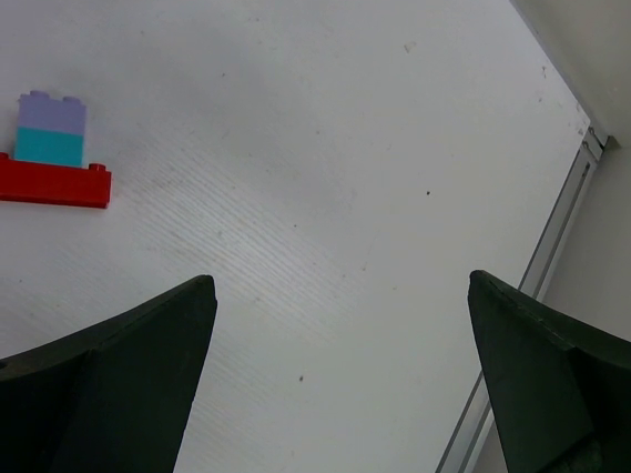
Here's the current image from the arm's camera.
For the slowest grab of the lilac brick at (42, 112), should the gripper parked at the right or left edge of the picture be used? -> right
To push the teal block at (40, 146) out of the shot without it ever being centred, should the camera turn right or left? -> right
